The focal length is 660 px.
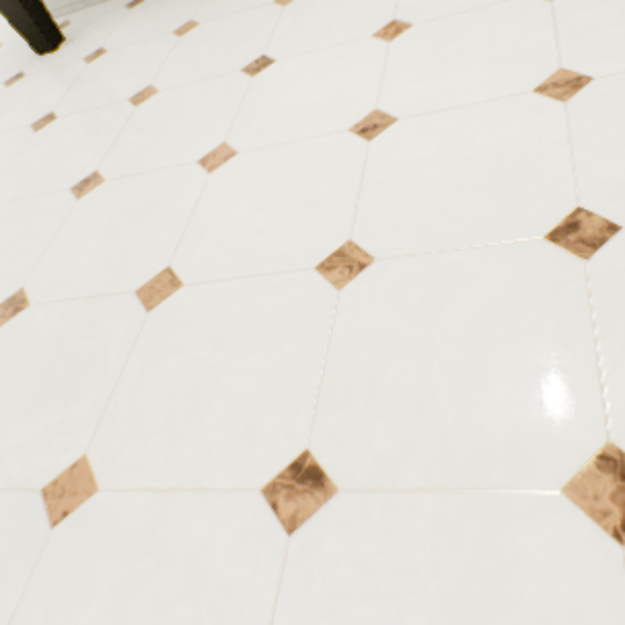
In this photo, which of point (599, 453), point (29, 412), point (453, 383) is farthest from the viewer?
point (29, 412)

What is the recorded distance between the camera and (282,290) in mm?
2226

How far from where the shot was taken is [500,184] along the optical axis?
2.11 metres

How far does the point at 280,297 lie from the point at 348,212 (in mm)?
402

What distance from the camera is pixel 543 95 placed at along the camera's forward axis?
2290 millimetres

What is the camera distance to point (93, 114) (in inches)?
148

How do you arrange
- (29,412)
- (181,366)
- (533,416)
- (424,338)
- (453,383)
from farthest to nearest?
(29,412) → (181,366) → (424,338) → (453,383) → (533,416)

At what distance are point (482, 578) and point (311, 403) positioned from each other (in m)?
0.64

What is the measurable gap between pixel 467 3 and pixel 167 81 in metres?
1.75

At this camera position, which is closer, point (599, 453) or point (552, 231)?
point (599, 453)

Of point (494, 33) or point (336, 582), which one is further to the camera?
point (494, 33)

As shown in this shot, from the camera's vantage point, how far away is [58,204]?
10.6 feet

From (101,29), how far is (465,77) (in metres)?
3.29

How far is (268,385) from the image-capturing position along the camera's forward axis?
201 centimetres

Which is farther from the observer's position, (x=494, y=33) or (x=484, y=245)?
(x=494, y=33)

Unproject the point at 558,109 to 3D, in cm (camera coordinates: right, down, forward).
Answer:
(88, -73, 221)

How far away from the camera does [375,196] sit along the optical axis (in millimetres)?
2329

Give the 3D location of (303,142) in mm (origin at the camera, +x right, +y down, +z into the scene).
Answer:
(-37, -734, 2724)

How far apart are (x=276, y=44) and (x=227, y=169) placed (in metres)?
1.04

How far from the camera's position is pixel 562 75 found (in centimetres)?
232

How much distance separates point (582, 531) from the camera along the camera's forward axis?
1430 millimetres

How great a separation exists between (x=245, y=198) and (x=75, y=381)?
0.92 meters

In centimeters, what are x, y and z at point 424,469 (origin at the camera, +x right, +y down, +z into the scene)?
(27, 36, 165)
